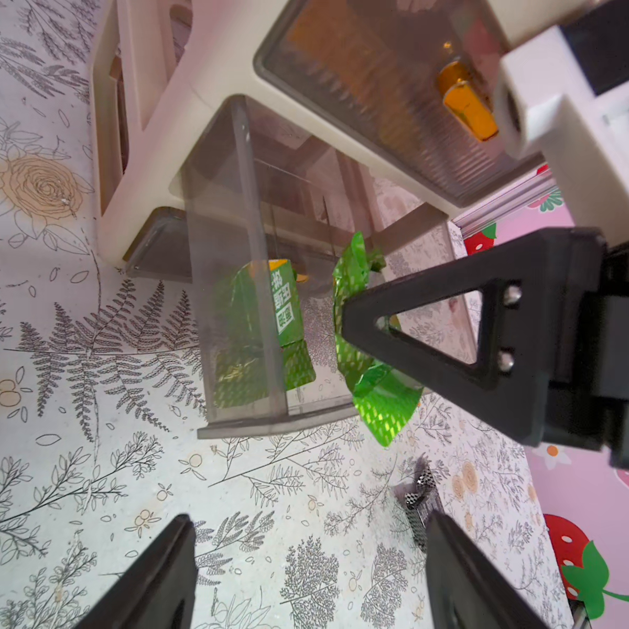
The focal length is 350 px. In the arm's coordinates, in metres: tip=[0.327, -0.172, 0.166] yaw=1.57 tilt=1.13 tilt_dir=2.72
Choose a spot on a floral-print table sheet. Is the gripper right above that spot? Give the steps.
Floral-print table sheet: pixel (17, 455)
Spot straight below the gripper: (136, 530)
Offset right in the picture ≈ -0.063 m
Offset up in the picture ≈ 0.030 m
Picture right, in the arm's axes = (cos(yaw), sin(yaw)) = (cos(1.57), sin(1.57)) = (0.001, 1.000)
Picture up, in the arm's axes = (-sin(yaw), cos(yaw)) = (-1.000, 0.001)
Move = offset right × picture right + offset up × picture up = -0.063 × (0.001, 1.000) + 0.030 × (-1.000, 0.001) = (-0.030, -0.063) m
Goal = tip + move = (0.327, -0.172) + (-0.030, -0.063) = (0.297, -0.235) m
Length of the move = √((-0.030)² + (-0.063)²) = 0.070 m
Lined up (within 0.02 m)? 0.070 ≥ 0.02, so no
